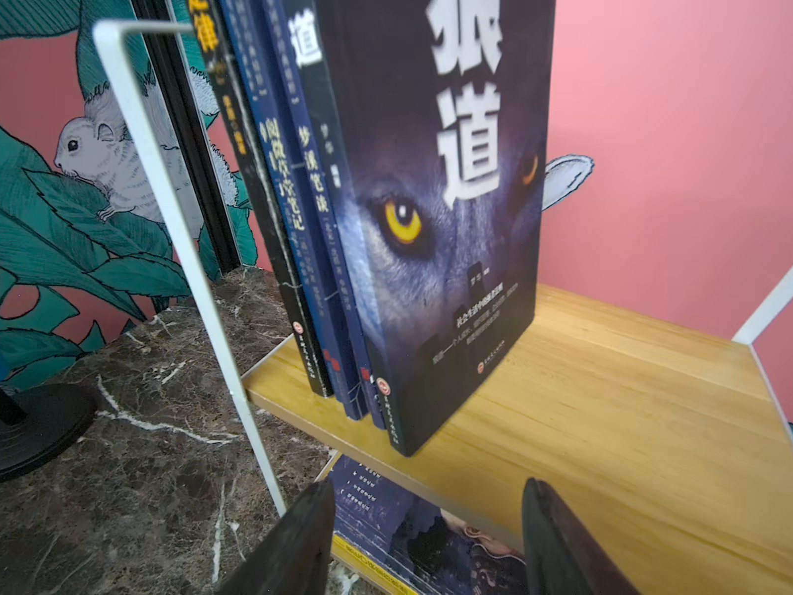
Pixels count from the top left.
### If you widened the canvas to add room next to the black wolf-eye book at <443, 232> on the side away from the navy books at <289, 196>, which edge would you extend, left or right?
right

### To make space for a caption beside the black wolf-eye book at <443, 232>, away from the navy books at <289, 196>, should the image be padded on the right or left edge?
right

